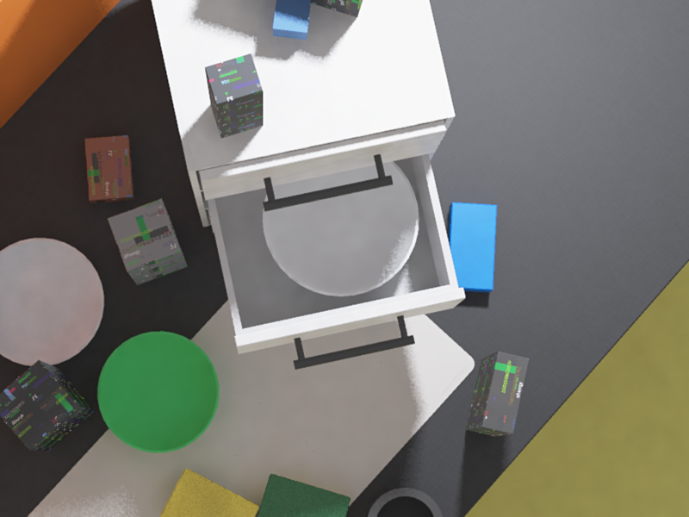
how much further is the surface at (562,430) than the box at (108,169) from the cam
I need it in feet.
approx. 2.7 feet

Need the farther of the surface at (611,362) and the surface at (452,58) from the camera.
the surface at (611,362)

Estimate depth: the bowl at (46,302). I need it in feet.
approx. 8.1 feet

